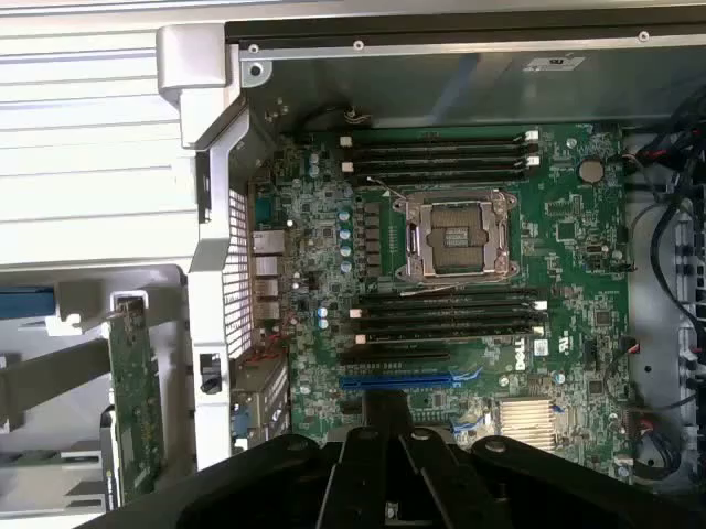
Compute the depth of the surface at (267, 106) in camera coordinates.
26.6 cm
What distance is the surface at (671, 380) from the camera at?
36.8 cm
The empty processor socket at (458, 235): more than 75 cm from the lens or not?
No
